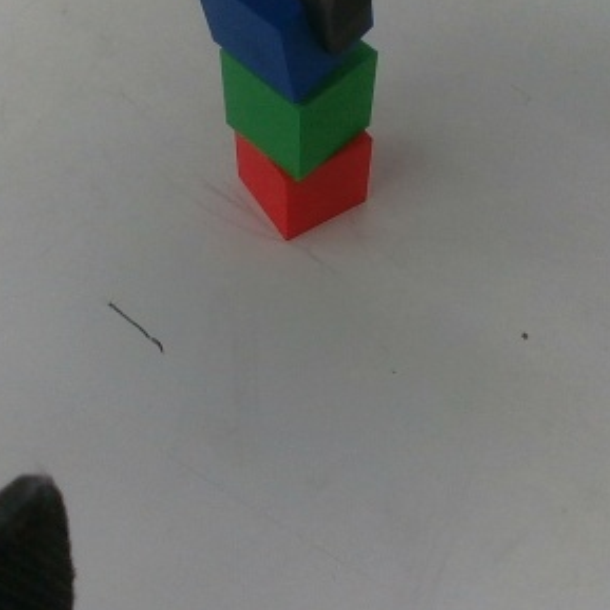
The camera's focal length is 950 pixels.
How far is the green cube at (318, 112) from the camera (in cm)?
44.5
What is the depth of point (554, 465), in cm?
42.4
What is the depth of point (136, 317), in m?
0.46
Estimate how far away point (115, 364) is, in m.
0.44
